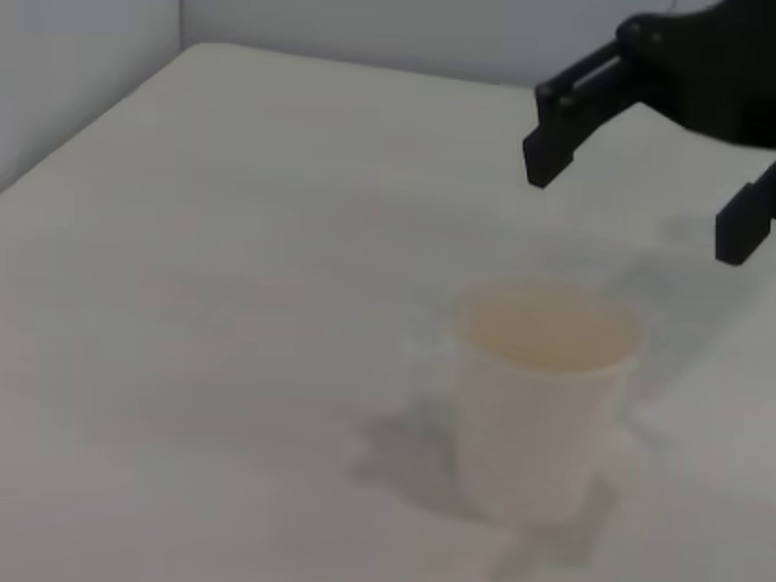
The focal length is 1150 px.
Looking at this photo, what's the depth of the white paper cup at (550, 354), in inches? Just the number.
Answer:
18.7
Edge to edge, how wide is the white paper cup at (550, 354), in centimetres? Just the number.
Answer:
6.1
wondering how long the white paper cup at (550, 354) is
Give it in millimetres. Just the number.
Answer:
96
